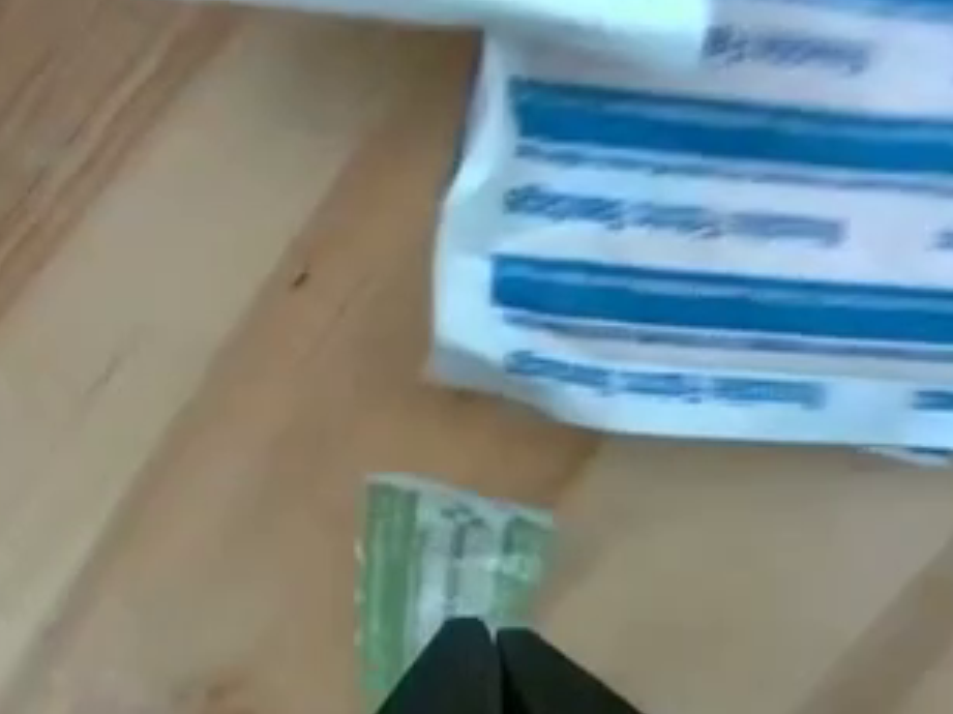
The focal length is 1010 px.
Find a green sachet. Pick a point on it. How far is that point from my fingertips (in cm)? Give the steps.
Where the fingertips would meet: pixel (505, 669), depth ≈ 11.0 cm
Green sachet: pixel (445, 560), depth ≈ 12.3 cm
Forward = object depth − fingertip depth = 12.3 − 11.0 = 1.3 cm
Right of the fingertips ≈ -0.6 cm
Down from the fingertips ≈ -1.1 cm
Total distance = √(forward² + right² + down²) = √(1.3² + (-0.6)² + (-1.1)²) = 1.8 cm
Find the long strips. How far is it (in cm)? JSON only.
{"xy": [839, 268], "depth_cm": 10.9}
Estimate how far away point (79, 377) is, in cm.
11.5
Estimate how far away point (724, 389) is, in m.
0.111
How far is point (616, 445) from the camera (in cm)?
12.0
